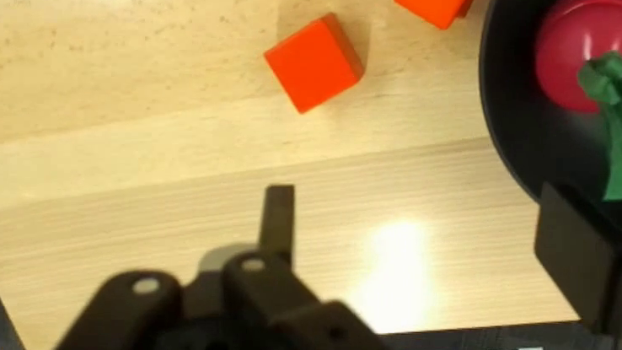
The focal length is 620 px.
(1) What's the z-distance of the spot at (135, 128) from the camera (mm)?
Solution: 383 mm
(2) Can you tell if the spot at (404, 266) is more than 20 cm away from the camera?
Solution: yes
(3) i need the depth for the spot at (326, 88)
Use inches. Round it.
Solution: 12 in
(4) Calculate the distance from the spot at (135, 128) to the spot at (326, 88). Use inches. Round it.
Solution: 5 in
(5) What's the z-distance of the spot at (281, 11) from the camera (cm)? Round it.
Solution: 34 cm
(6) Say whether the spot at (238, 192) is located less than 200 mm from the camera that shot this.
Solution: no
